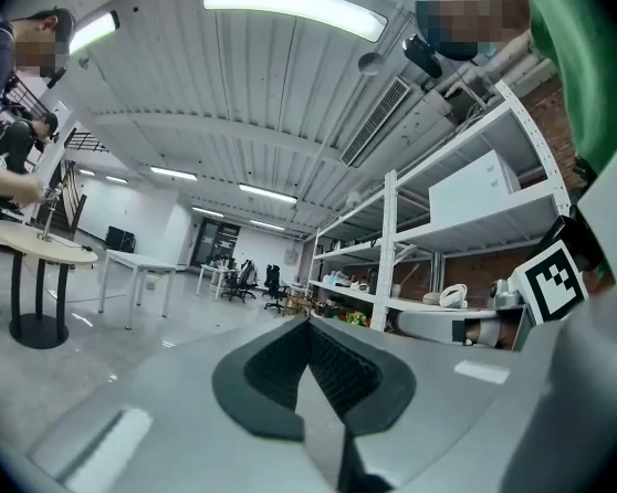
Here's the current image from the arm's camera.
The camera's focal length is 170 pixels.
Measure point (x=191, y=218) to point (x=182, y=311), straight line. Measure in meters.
4.113 m
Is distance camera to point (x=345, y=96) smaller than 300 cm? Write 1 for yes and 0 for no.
1
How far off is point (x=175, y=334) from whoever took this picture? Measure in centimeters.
156.0 cm
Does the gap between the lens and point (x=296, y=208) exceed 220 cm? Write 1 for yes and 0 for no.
1
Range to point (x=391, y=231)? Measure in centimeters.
109.0 cm
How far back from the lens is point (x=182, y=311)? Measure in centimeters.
232.1 cm
